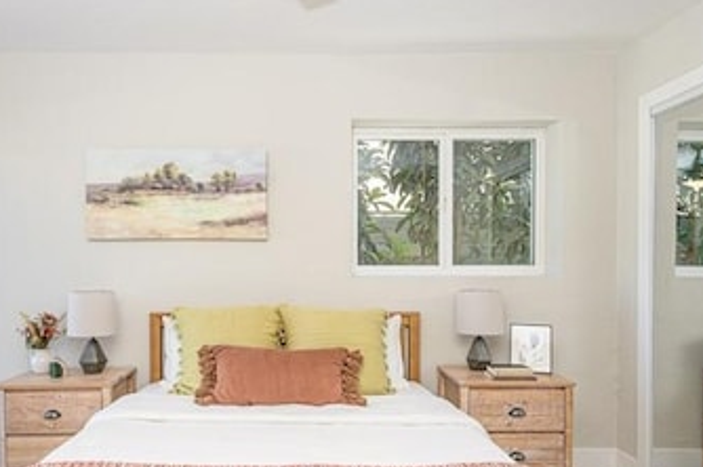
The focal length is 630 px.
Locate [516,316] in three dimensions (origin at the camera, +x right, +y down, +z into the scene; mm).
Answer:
(945, 491, 3725)

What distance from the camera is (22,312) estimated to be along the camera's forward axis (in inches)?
134

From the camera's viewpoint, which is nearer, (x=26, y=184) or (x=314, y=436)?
(x=314, y=436)

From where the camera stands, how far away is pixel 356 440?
7.36ft

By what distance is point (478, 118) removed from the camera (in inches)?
147

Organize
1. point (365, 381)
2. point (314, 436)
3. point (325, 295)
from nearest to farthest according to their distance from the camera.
point (314, 436) → point (365, 381) → point (325, 295)

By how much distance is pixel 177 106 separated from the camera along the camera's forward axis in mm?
3550

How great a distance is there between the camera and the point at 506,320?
3.69 metres

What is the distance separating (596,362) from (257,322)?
201cm

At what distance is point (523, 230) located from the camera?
3896 millimetres

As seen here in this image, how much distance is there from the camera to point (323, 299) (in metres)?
3.58

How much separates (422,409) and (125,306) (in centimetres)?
181

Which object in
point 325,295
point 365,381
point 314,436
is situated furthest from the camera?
point 325,295

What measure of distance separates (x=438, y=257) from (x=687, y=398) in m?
1.44

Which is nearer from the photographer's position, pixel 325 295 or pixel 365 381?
pixel 365 381

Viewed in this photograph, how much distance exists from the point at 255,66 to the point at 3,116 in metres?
1.47

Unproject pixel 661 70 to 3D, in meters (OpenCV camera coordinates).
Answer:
(1.57, -0.82, 3.43)

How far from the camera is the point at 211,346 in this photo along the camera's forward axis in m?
2.97

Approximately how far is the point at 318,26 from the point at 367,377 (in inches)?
69.7

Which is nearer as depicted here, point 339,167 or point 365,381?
point 365,381

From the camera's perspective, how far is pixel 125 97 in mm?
3526

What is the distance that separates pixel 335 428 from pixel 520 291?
5.68 ft

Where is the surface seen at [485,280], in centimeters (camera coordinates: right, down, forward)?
(76, 28, 373)
